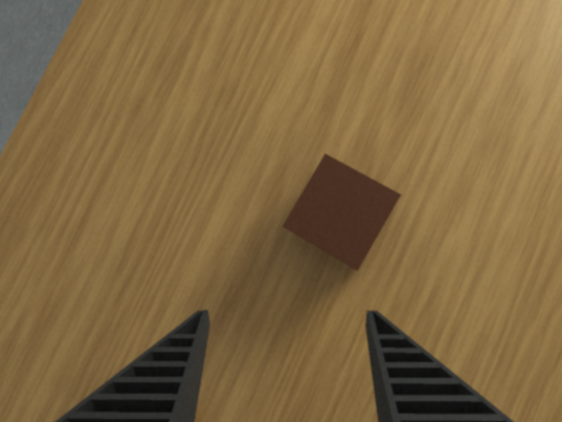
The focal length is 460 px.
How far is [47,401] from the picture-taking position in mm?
245

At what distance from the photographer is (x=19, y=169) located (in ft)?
0.868

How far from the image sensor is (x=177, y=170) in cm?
24.9

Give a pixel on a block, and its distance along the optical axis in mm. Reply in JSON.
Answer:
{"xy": [341, 212], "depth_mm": 194}

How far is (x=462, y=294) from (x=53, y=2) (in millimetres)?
1324

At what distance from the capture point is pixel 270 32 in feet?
0.818

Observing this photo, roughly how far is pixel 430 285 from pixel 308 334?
64 mm

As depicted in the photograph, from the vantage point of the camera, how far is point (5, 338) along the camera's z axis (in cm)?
25.3

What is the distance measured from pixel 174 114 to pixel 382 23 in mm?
124

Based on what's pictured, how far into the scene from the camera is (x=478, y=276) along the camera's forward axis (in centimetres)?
21.7

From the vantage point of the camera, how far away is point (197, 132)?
249 mm

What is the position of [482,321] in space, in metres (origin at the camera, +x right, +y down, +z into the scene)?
(0.095, 0.052, 0.214)

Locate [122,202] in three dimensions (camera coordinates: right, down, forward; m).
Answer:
(-0.086, -0.005, 0.251)

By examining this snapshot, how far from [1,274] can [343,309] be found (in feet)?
0.622

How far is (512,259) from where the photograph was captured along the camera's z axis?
8.46 inches
